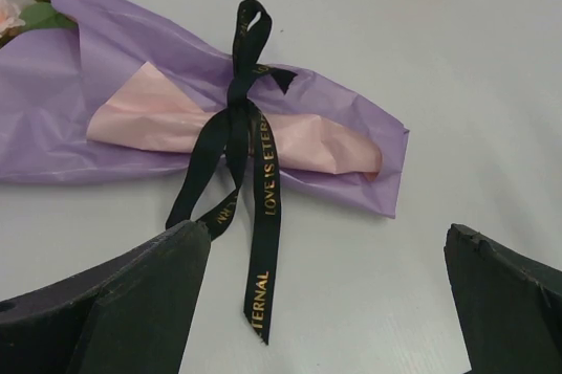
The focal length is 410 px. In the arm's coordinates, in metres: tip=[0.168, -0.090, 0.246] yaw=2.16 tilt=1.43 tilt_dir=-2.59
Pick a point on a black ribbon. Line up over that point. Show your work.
Black ribbon: pixel (227, 133)
Spot straight below the gripper: (266, 346)
Error right in the image ≈ -0.052 m
Error up in the image ≈ 0.160 m
Image right, in the arm's axes = (cos(yaw), sin(yaw)) = (cos(2.16), sin(2.16)) = (-0.556, 0.831)
Image up, in the arm's axes = (-sin(yaw), cos(yaw)) = (-0.831, -0.556)
Move = error right × image right + error up × image up = -0.052 × (-0.556, 0.831) + 0.160 × (-0.831, -0.556) = (-0.104, -0.132) m
Target = tip + move = (0.168, -0.090) + (-0.104, -0.132) = (0.064, -0.222) m
Distance to move = √((-0.104)² + (-0.132)²) = 0.168 m
Already lined up (within 0.02 m)? 0.168 ≥ 0.02, so no
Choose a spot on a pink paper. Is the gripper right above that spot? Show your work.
Pink paper: pixel (150, 115)
Spot straight below the gripper: (266, 346)
Error right in the image ≈ -0.116 m
Error up in the image ≈ 0.168 m
Image right, in the arm's axes = (cos(yaw), sin(yaw)) = (cos(2.16), sin(2.16)) = (-0.556, 0.831)
Image up, in the arm's axes = (-sin(yaw), cos(yaw)) = (-0.831, -0.556)
Move = error right × image right + error up × image up = -0.116 × (-0.556, 0.831) + 0.168 × (-0.831, -0.556) = (-0.075, -0.190) m
Target = tip + move = (0.168, -0.090) + (-0.075, -0.190) = (0.093, -0.280) m
Distance to move = √((-0.075)² + (-0.190)²) = 0.204 m
Lined up (within 0.02 m)? 0.204 ≥ 0.02, so no
